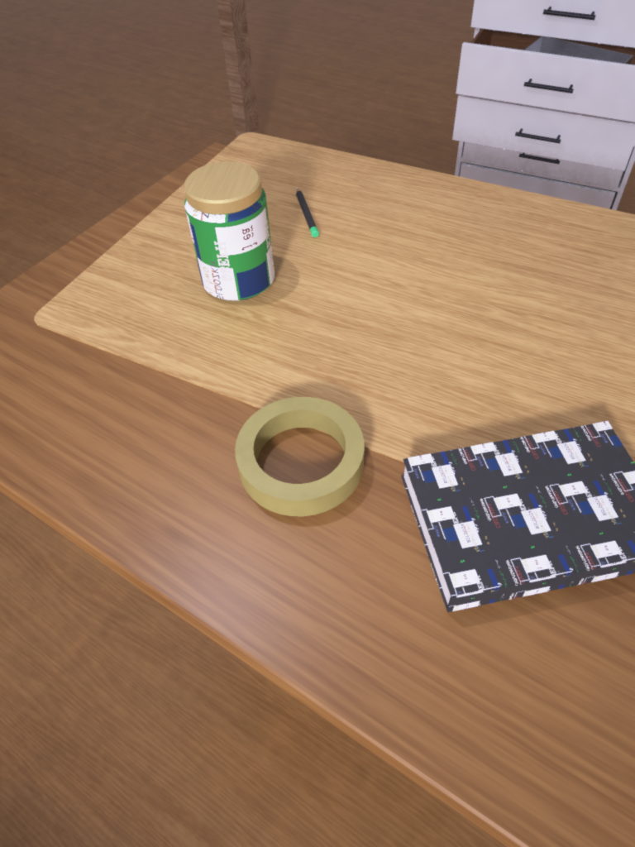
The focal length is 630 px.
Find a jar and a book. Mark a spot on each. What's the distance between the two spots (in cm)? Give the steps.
Jar: at (230, 229), depth ≈ 59.8 cm
Book: at (525, 514), depth ≈ 46.7 cm
Gap across the image ≈ 34.6 cm
Depth gap = 59.8 − 46.7 = 13.1 cm
Distance = √(gap across the image² + depth gap²) = √(34.6² + 13.1²) = 37.0 cm
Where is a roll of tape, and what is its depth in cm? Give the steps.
Location: (305, 494)
Edge pixels: (236, 456), (363, 456)
Apparent size = 363 − 236 = 127 px
Physical size ≈ 10.3 cm
Depth = focal length × physical size ÷ apparent size = 630 × 10.3 ÷ 127 = 51.1 cm
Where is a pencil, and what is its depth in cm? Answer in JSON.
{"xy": [307, 213], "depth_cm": 75.5}
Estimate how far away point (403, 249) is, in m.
0.72
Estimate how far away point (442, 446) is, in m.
0.54
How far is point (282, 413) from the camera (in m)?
0.54
